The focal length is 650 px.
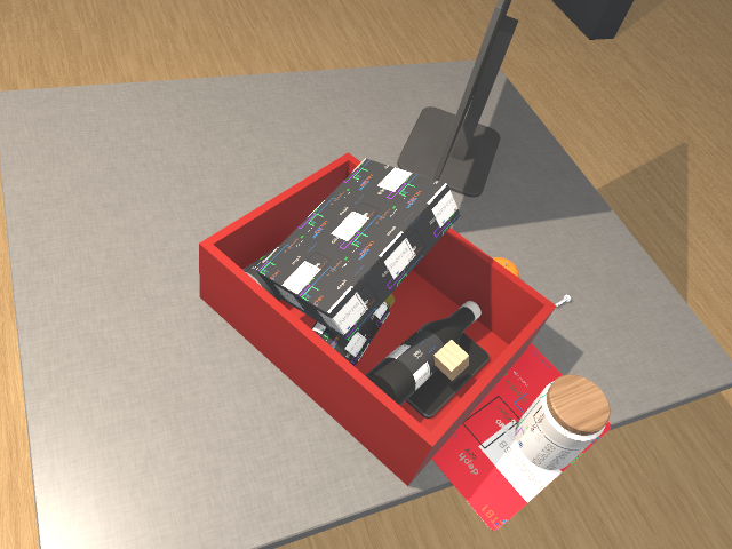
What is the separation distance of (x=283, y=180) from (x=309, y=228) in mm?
311

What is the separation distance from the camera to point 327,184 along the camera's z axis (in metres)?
1.023

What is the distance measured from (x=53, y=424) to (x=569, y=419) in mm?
633

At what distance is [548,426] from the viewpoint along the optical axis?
824 mm

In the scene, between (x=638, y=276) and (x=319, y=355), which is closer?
(x=319, y=355)

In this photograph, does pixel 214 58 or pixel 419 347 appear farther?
pixel 214 58

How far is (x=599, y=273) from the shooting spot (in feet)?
3.762

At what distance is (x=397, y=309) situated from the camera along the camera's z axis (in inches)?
39.70

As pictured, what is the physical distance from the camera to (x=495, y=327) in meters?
1.005

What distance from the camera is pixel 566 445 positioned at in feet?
2.705

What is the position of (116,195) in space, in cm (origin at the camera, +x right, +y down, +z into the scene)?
(-40.1, -12.8, 105.1)

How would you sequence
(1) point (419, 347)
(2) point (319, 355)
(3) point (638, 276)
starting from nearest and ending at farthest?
(2) point (319, 355)
(1) point (419, 347)
(3) point (638, 276)

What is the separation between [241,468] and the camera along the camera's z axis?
0.812 metres

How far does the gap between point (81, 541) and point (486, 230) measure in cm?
78.1

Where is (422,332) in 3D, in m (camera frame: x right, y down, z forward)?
(0.079, 0.081, 0.909)

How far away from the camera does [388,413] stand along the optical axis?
771 millimetres

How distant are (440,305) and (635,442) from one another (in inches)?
46.00

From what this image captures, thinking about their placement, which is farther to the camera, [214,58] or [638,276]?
[214,58]

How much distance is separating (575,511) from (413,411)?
104.5cm

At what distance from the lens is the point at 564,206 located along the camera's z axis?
1244 mm

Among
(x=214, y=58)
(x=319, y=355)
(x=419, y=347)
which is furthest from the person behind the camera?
(x=214, y=58)

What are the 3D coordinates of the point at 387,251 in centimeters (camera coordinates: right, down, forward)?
(2.5, -2.8, 77.3)

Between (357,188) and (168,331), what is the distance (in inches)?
13.00
